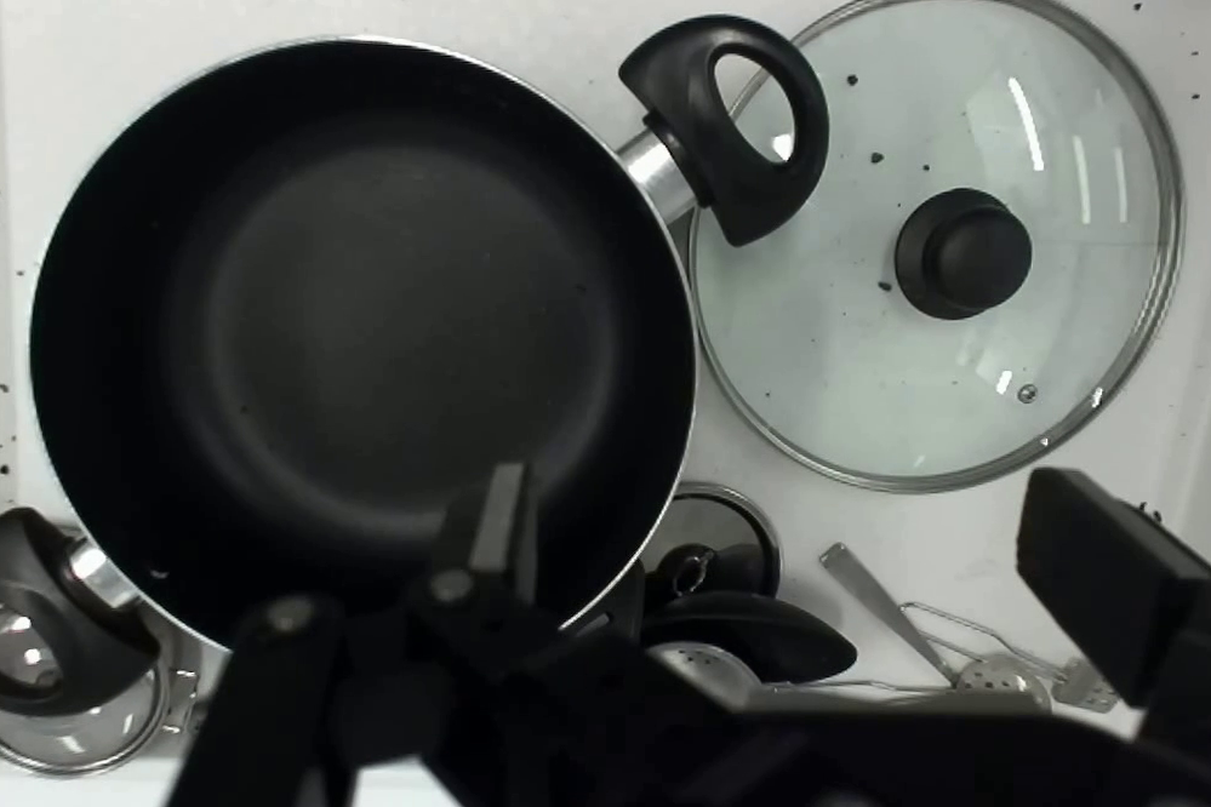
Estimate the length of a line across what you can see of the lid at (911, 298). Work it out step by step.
Actual size ≈ 25.6 cm
Edges: (815, 468), (1073, 13)
Size in pixels = √((1073 − 815)² + (468 − 13)²) = 523 px
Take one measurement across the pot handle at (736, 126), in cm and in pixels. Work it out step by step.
Actual size ≈ 8.3 cm
Edges: (629, 55), (817, 180)
Size in pixels = √((817 − 629)² + (180 − 55)²) = 226 px
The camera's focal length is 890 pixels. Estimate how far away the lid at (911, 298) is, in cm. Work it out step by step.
Distance from the camera = focal length × actual size ÷ size in pixels = 890 × 25.6 ÷ 523 = 43.6 cm
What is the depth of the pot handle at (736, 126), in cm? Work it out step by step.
Distance from the camera = focal length × actual size ÷ size in pixels = 890 × 8.3 ÷ 226 = 32.7 cm
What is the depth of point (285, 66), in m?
0.330
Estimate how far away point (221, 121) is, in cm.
36.1
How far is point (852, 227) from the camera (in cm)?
44.9
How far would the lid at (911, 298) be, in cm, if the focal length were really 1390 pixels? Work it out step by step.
Distance from the camera = focal length × actual size ÷ size in pixels = 1390 × 25.6 ÷ 523 = 68.0 cm
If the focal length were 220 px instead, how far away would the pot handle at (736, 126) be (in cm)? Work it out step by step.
Distance from the camera = focal length × actual size ÷ size in pixels = 220 × 8.3 ÷ 226 = 8.1 cm
